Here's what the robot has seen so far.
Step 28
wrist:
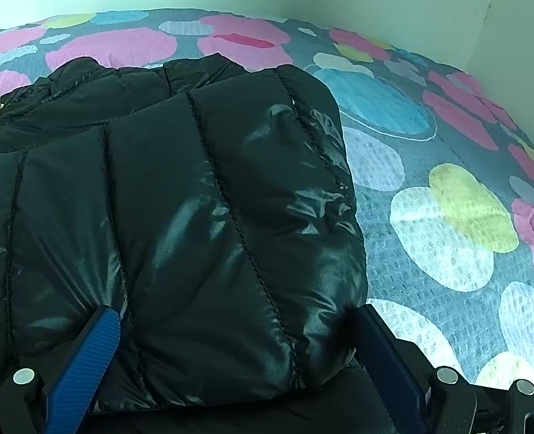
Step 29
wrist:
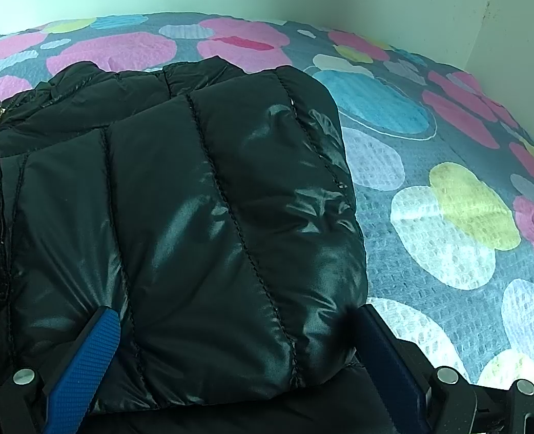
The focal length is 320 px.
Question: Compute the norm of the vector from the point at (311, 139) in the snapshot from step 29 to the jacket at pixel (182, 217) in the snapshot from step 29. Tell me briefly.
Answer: Close to 6.8 centimeters.

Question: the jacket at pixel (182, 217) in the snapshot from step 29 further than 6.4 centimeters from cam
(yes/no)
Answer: yes

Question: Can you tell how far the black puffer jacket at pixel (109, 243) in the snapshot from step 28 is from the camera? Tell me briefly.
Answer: 10.9 centimeters, roughly.

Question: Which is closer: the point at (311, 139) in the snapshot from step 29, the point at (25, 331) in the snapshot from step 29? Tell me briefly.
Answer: The point at (25, 331) in the snapshot from step 29 is the nearer one.

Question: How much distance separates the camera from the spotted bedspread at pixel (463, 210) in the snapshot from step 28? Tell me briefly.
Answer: Depth: 21.5 centimeters.

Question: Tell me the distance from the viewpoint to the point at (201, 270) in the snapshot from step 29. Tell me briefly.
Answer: Roughly 11.0 centimeters.

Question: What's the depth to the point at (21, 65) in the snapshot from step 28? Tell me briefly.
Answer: The point at (21, 65) in the snapshot from step 28 sits about 24.4 centimeters away.

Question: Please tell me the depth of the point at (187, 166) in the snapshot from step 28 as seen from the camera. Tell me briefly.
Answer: Somewhere near 13.0 centimeters.

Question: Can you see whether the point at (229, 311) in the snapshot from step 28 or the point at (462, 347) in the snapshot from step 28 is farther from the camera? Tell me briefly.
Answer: The point at (462, 347) in the snapshot from step 28 is further away.

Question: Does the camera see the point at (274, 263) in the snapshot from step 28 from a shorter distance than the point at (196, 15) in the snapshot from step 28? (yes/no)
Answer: yes

